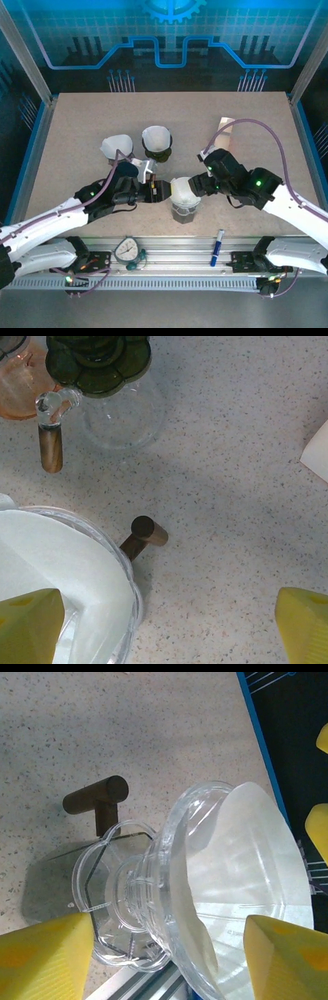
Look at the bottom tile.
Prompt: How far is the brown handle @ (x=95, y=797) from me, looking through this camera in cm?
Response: ~20.7cm

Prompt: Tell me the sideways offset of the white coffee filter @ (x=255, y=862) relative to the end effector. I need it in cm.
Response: right 5.2cm

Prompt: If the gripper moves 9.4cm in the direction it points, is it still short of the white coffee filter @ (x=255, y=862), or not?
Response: no

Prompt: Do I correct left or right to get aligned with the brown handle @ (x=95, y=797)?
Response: left

